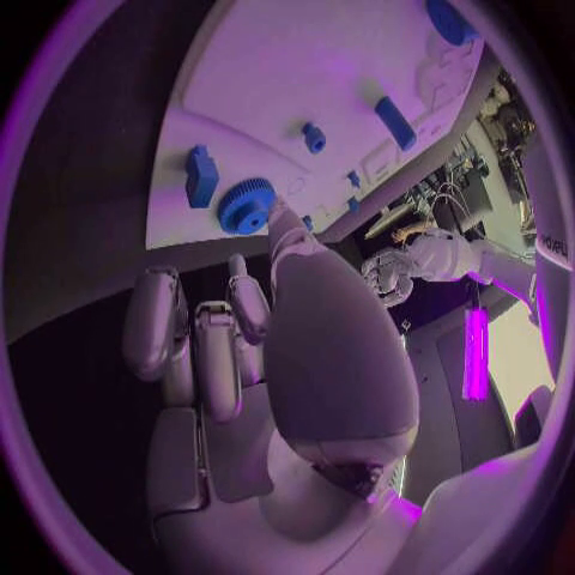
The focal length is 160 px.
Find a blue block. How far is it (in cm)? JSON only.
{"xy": [203, 180], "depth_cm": 7.1}
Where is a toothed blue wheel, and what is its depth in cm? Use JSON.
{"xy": [244, 210], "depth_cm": 13.2}
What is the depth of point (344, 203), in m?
0.306
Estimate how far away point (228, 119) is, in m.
0.070
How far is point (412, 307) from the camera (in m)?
2.121
